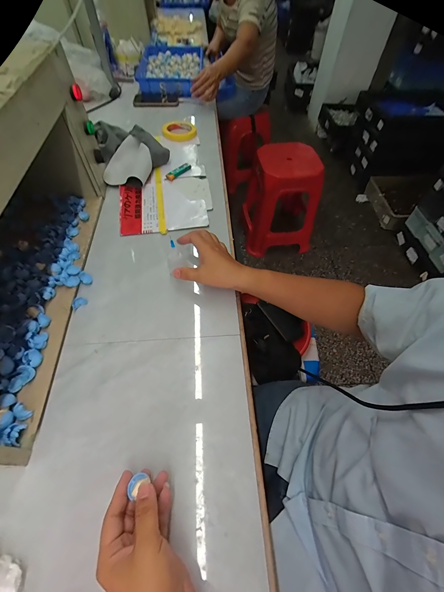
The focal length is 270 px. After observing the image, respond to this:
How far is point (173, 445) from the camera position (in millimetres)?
386

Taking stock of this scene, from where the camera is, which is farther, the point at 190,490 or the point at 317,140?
the point at 317,140

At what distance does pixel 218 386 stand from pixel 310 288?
0.229 m

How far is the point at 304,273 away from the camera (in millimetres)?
1467

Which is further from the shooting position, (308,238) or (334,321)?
(308,238)

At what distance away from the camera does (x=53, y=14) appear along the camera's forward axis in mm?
978

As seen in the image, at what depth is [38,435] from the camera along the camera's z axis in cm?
38.5

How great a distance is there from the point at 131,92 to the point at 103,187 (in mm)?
569

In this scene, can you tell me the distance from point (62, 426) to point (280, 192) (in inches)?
47.33

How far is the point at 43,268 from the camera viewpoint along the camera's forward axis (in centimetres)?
52.0

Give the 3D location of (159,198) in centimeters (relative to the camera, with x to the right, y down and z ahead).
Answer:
(-15.6, -24.5, 66.9)

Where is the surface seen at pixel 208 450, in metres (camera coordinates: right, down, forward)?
(-0.020, 0.221, 0.383)

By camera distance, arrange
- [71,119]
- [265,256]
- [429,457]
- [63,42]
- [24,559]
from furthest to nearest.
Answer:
1. [265,256]
2. [63,42]
3. [71,119]
4. [24,559]
5. [429,457]

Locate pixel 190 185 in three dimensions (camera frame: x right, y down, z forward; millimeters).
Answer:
(-81, -289, 699)

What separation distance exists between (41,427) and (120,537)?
0.643 ft

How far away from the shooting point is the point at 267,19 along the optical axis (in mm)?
1012

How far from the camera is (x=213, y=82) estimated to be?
2.813 ft

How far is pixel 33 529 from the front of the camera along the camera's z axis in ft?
1.092

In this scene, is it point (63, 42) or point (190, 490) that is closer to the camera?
point (190, 490)

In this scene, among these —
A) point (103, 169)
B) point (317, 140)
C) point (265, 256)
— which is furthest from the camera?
point (317, 140)

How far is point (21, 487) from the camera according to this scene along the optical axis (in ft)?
1.162

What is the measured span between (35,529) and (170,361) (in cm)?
26.0

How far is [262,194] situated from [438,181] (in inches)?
32.51
